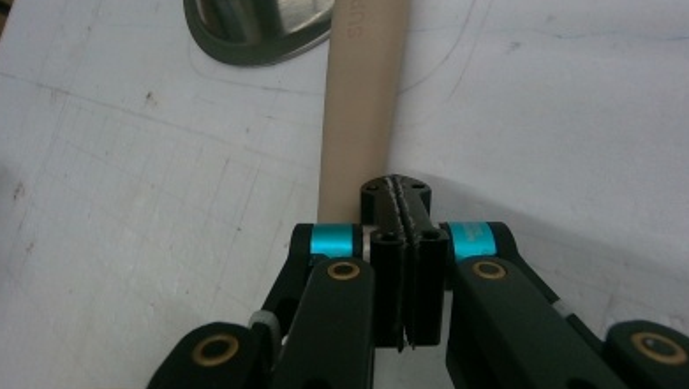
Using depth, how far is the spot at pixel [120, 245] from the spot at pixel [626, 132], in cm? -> about 20.8 centimetres
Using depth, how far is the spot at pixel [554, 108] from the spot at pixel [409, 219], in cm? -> about 5.1 centimetres
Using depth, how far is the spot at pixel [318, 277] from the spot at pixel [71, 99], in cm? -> about 27.5 centimetres
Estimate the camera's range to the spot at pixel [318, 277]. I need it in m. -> about 0.063 metres
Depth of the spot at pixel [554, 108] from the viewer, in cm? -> about 9.5 centimetres
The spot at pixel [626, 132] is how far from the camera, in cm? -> about 8.5 centimetres
